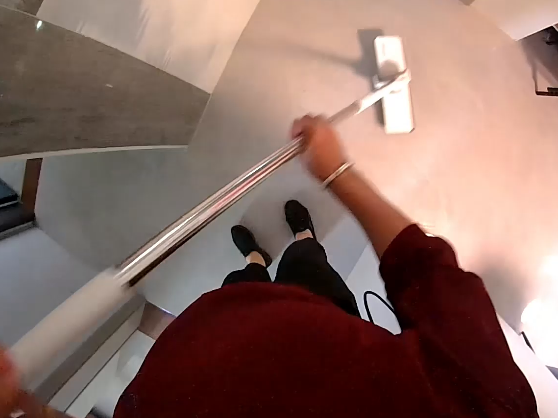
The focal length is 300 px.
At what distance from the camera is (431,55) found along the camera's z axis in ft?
3.317

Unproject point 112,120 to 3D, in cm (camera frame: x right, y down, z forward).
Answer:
(-44.1, -24.0, 69.6)

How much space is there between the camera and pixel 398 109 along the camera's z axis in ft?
3.595

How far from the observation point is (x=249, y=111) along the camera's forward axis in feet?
4.382

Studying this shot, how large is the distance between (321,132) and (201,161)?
1.150 meters

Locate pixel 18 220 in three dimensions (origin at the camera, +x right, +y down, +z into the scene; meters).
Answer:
(-1.753, 0.061, 1.477)

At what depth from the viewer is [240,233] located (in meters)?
1.364

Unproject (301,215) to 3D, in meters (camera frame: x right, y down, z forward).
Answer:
(0.096, 0.027, 1.269)

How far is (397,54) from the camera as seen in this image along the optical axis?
3.337ft

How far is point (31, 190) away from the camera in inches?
56.95

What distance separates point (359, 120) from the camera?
3.801 feet

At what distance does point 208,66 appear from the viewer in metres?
1.071

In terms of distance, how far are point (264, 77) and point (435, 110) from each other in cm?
75.4

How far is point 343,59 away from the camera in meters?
1.174
